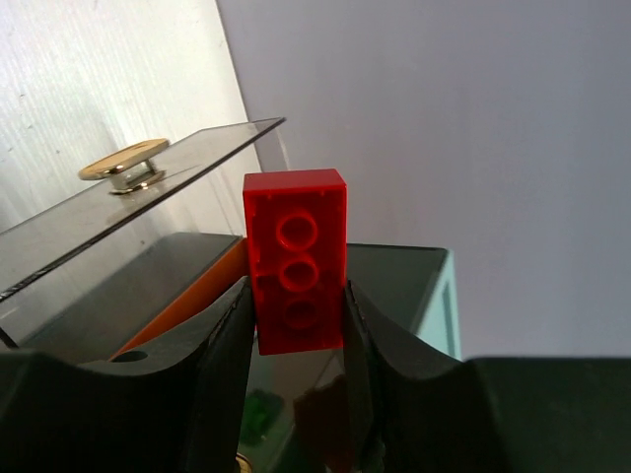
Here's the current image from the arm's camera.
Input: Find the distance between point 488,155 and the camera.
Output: Approximately 0.321 m.
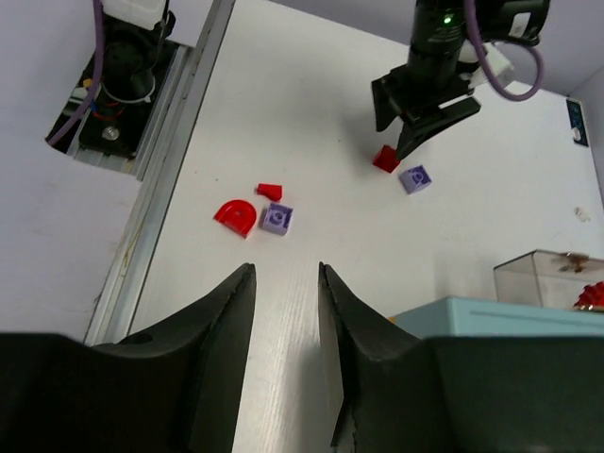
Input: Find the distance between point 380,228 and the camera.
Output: Approximately 0.521 m.
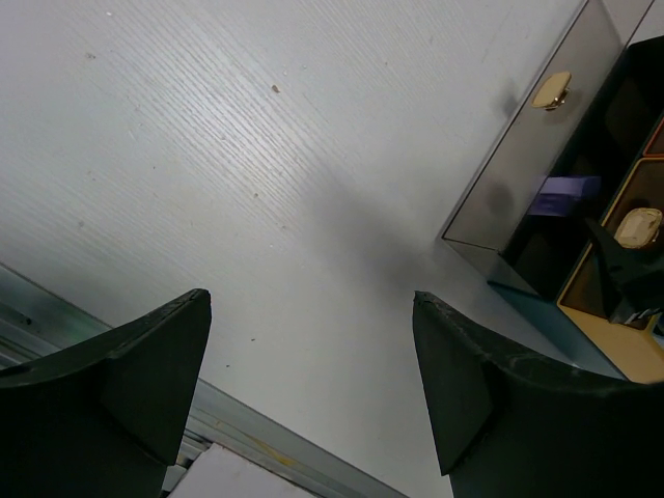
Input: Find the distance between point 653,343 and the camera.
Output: Approximately 0.303 m.
